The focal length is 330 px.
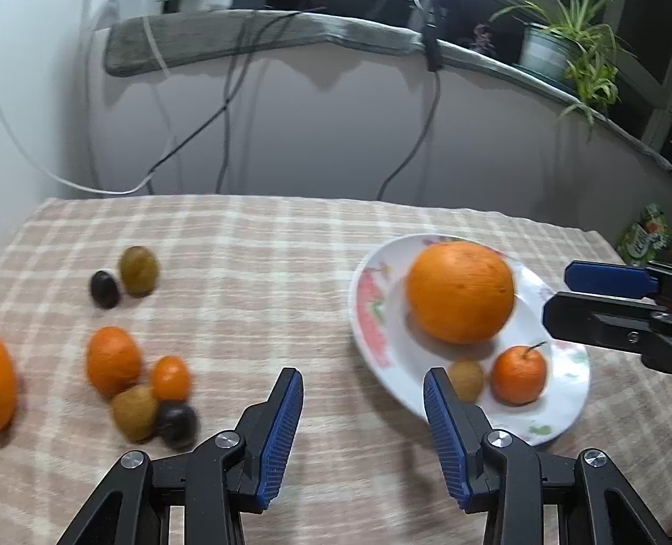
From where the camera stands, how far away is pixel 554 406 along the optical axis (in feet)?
0.54

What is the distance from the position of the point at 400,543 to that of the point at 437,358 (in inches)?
4.80

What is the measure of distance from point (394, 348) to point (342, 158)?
1.204 feet

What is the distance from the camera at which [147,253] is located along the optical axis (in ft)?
0.71

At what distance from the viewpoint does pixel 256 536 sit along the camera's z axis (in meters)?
0.12

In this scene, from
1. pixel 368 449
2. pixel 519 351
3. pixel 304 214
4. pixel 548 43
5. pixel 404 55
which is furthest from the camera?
pixel 548 43

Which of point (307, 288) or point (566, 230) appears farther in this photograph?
point (566, 230)

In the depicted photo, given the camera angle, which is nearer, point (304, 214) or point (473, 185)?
point (304, 214)

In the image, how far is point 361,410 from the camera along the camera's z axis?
0.584 ft

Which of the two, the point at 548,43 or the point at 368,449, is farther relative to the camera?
the point at 548,43

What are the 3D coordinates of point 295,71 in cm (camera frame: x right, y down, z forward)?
(-5.9, -27.2, 38.7)

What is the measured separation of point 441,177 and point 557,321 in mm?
465

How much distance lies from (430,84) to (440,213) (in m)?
0.21

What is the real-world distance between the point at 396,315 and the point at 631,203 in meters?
0.84

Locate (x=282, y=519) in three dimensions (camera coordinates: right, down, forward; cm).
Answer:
(-2.8, 11.6, 12.4)

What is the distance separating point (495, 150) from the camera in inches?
19.44

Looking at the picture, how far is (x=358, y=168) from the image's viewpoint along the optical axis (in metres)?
0.50

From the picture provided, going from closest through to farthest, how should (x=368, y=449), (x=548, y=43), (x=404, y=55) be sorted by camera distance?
(x=368, y=449), (x=404, y=55), (x=548, y=43)

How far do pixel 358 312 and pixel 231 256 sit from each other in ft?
0.41

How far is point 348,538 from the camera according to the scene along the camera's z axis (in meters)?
0.12

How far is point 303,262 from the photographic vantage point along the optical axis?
267mm

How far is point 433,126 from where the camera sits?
462mm

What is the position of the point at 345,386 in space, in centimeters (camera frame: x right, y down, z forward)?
(0.5, 6.8, 18.9)
